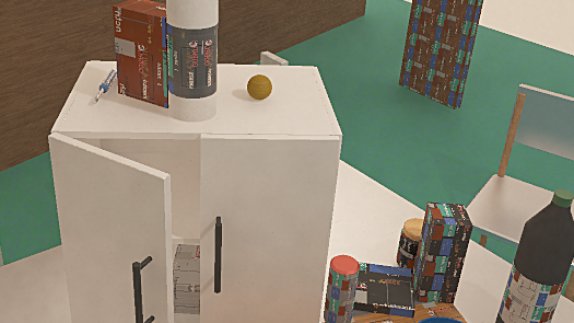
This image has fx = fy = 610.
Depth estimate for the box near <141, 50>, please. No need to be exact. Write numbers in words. Nine hundred fifty-three millimetres.
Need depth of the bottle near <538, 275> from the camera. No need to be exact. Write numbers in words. One thousand fifty-six millimetres.
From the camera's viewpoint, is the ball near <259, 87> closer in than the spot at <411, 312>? Yes.
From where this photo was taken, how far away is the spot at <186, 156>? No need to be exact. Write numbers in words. One thousand two hundred forty-three millimetres.
